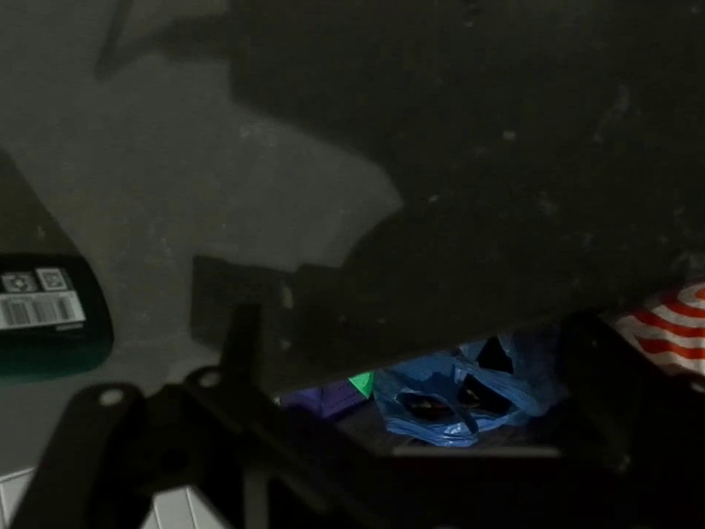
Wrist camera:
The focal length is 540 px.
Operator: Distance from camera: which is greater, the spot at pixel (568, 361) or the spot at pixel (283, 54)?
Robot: spot at pixel (283, 54)
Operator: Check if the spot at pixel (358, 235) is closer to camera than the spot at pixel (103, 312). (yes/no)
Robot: Yes.
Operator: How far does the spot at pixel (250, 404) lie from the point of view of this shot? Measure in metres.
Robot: 0.102
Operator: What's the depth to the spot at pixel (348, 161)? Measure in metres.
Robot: 0.172
